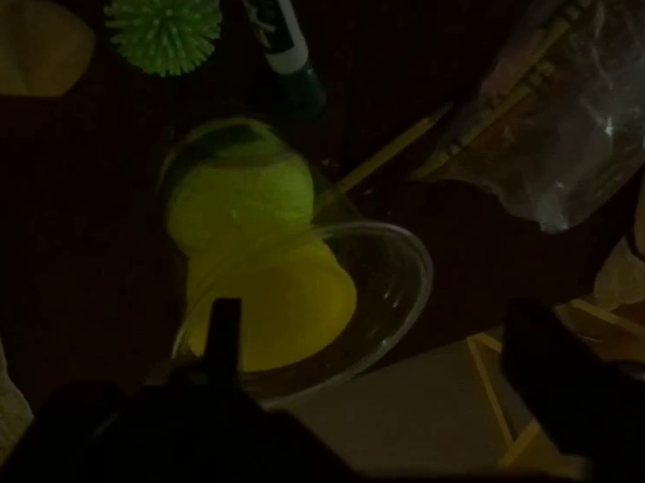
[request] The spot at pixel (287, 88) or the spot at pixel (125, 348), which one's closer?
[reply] Looks like the spot at pixel (287, 88).
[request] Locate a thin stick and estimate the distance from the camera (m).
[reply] (391, 150), 0.330 m
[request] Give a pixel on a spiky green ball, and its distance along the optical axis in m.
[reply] (163, 14), 0.203 m
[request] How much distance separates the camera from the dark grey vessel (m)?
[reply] I can't find the dark grey vessel in this picture.
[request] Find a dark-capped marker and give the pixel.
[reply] (285, 47)
